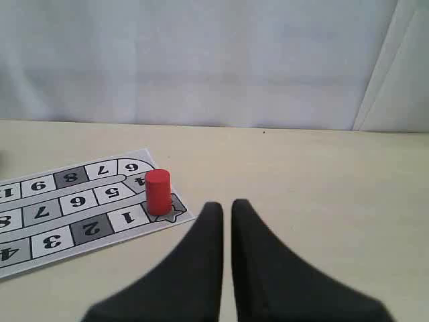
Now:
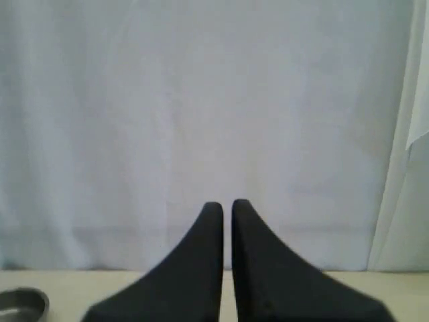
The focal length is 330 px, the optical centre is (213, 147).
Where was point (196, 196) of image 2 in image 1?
[170, 35]
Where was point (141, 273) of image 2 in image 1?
[108, 126]
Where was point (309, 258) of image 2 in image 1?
[292, 116]
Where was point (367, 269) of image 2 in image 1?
[353, 128]
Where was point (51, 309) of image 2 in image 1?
[2, 149]
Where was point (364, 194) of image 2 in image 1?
[364, 40]
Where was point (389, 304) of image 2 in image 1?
[373, 156]
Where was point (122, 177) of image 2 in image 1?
[79, 5]
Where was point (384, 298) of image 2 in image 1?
[369, 151]
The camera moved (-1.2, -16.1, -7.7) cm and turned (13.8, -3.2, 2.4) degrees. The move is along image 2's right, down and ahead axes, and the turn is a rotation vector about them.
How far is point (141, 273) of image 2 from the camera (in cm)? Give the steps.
In image 1: (108, 126)
Lens distortion: small
Without the rotation = (108, 126) rotated by (-13.8, 3.2, -2.4) degrees = (127, 210)
Disparity in y = 210 - 273 = -63 px
Pixels from centre = 210 - 147 = 63 px
Depth = (focal length * move down - pixels from centre * move ahead) / disparity = (330 * (-16.1) - 63 * (-7.7)) / (-63) = (-5313 - (-485.1)) / (-63) = -4827.9 / (-63) = 76.6 cm
